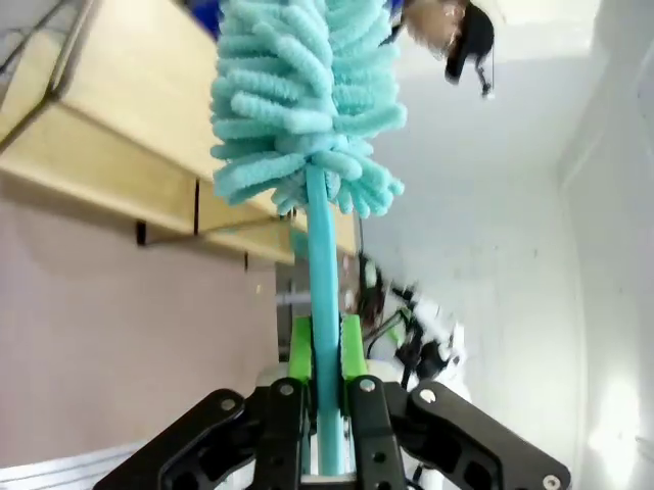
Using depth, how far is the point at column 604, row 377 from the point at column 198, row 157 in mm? 3247 millimetres
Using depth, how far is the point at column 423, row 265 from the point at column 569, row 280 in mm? 1466 millimetres
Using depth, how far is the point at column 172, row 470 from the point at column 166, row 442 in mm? 9 millimetres
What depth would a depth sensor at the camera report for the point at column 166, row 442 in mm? 86 millimetres
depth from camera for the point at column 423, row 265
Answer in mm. 3592 millimetres
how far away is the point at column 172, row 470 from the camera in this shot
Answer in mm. 79 millimetres
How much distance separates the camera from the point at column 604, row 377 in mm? 2281 millimetres
